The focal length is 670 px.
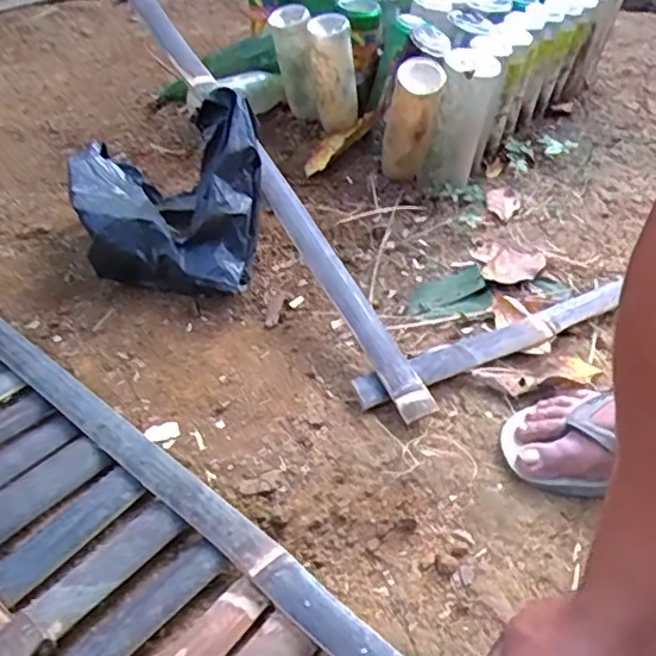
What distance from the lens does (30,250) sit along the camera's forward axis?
82.2 cm

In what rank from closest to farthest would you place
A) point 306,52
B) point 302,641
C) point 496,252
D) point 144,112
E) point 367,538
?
point 302,641 < point 367,538 < point 496,252 < point 306,52 < point 144,112

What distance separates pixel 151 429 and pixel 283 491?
0.466 feet

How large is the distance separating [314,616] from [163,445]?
8.77 inches

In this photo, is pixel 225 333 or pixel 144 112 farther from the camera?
pixel 144 112

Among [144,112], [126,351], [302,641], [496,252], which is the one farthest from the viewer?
[144,112]

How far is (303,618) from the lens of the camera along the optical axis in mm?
473

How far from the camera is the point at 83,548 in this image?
528mm

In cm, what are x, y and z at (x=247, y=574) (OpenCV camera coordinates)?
(-6.0, 18.4, 50.0)

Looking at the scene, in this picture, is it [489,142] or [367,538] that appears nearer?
[367,538]

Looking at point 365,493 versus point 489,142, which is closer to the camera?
point 365,493

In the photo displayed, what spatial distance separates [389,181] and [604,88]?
2.142 ft

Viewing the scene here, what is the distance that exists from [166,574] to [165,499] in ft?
0.200

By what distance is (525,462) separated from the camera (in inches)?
23.38

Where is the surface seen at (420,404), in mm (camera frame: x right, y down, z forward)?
(88, 73, 637)

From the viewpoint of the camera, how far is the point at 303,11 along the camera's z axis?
37.68 inches

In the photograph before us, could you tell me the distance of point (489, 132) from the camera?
98.4 centimetres

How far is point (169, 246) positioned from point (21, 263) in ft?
0.701

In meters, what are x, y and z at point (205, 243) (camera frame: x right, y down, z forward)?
(-0.134, -0.092, 0.728)

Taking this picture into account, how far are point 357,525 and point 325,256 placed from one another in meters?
0.298

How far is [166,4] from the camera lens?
5.262 feet

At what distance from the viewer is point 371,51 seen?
1.012 m

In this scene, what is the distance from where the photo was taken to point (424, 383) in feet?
2.189
